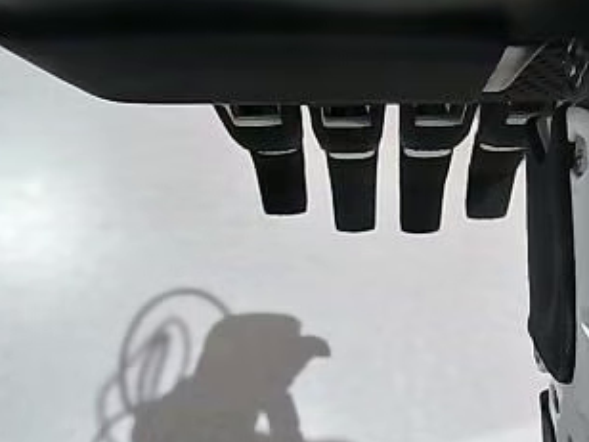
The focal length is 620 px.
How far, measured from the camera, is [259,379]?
1.930 ft

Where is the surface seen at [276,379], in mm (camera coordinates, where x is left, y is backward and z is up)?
(16, -590, -151)

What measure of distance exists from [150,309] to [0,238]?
148 millimetres

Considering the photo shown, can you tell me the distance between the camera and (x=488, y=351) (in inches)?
24.29

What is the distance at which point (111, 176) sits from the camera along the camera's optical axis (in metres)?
0.651

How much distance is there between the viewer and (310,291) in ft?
2.046

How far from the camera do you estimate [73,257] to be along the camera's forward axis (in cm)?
61.8

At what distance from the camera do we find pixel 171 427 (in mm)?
567

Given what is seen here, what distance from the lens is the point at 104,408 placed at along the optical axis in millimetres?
571

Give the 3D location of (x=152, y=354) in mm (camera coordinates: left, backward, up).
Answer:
(128, -590, -124)

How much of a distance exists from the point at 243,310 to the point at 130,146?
0.204 metres

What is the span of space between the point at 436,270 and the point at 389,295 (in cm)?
6.1

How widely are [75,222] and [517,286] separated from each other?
0.451 meters

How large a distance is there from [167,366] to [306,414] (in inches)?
5.34

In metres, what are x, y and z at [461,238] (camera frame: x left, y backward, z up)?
(-0.184, -0.661, -0.018)

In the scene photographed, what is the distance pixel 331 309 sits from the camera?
0.618 m

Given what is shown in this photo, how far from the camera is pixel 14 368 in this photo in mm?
578

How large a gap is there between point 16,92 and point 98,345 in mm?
271
